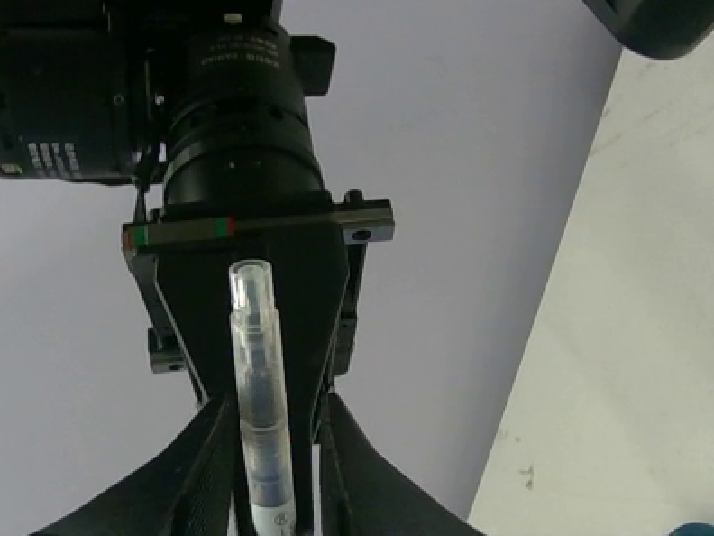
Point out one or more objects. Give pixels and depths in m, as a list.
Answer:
- pen (258, 412): 0.136 m

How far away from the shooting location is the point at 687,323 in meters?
0.515

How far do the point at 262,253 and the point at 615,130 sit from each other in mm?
530

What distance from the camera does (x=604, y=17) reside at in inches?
15.05

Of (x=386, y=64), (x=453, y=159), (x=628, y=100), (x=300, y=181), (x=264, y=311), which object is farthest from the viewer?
(x=453, y=159)

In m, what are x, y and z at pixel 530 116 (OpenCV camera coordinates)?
(0.168, -0.146, 0.710)

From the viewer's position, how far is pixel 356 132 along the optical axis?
69.7 cm

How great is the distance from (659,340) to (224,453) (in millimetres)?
506

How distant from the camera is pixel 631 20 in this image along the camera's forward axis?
0.371 metres

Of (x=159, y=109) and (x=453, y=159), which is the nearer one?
(x=159, y=109)

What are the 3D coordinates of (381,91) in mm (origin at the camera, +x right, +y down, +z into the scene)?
(22, -166, 683)

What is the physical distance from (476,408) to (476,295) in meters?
0.157

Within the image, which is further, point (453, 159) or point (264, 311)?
point (453, 159)

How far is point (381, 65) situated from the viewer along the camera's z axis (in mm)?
673

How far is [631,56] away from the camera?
633mm

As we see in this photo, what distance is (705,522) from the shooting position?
468mm

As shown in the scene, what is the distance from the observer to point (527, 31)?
2.222ft

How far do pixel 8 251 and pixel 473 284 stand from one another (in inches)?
19.22
